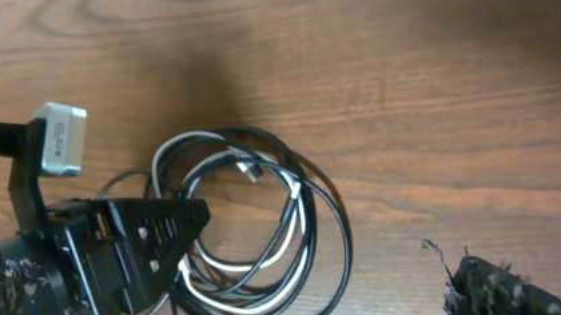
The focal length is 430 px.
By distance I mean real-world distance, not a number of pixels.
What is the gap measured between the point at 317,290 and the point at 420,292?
74mm

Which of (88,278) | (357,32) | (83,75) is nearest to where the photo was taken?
(88,278)

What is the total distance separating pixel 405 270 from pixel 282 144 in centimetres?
13.5

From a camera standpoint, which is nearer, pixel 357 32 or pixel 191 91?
pixel 357 32

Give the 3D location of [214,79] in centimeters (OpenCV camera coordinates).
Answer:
(-6.4, -7.4, 40.6)

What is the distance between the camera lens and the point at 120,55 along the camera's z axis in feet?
1.478

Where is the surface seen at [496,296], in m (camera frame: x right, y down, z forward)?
(0.038, 0.025, 0.084)

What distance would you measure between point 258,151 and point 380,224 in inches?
4.49

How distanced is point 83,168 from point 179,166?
123 millimetres

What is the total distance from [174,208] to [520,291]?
21.9 cm

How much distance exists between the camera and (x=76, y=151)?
0.813 feet

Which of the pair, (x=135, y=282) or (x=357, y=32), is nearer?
(x=135, y=282)

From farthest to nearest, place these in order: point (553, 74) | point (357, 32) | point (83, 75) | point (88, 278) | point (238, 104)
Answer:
point (83, 75), point (238, 104), point (357, 32), point (553, 74), point (88, 278)

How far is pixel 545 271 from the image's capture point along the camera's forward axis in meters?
0.302

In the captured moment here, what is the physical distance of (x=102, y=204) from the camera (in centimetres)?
24.0

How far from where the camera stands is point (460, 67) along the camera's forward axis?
0.338 meters

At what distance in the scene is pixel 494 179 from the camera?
0.319 metres

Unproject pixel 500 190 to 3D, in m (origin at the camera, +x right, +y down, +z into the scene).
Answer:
(0.148, 0.022, 0.317)

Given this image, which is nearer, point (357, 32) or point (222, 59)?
point (357, 32)

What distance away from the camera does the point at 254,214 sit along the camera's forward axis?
1.219 feet

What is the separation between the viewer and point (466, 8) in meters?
0.343

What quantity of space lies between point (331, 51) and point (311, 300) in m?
0.204

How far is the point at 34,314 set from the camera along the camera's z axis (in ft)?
0.703
